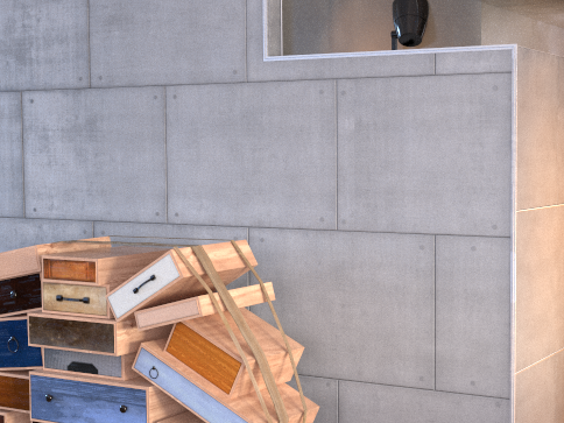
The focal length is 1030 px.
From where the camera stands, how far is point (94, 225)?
5.61 metres

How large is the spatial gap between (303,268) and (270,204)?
349mm

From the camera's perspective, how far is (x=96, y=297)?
4.59 meters

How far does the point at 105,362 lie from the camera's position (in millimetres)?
4667

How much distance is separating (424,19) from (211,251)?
138cm

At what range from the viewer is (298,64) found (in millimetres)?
4842

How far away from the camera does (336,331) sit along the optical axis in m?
4.81

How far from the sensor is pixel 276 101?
492 cm

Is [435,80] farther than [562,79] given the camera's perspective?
No

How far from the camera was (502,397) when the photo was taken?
4.35 m

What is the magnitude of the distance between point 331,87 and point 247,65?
1.59ft

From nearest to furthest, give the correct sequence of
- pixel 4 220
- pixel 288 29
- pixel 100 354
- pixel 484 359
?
pixel 484 359 → pixel 100 354 → pixel 288 29 → pixel 4 220

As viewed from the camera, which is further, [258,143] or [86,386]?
[258,143]

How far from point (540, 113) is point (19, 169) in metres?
2.94

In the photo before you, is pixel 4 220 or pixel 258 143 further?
pixel 4 220

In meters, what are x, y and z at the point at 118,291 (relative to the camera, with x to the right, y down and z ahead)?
(-0.68, 0.34, 4.48)

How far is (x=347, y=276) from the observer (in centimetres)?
475

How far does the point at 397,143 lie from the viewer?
180 inches

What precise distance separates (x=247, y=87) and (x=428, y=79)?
0.97 meters

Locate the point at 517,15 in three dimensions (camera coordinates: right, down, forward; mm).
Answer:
(1109, -926, 4787)

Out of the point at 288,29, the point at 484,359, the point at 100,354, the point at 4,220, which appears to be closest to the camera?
the point at 484,359

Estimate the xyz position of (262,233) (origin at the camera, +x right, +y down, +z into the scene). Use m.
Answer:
(-0.09, 0.11, 5.01)

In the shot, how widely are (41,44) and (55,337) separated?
5.95 feet
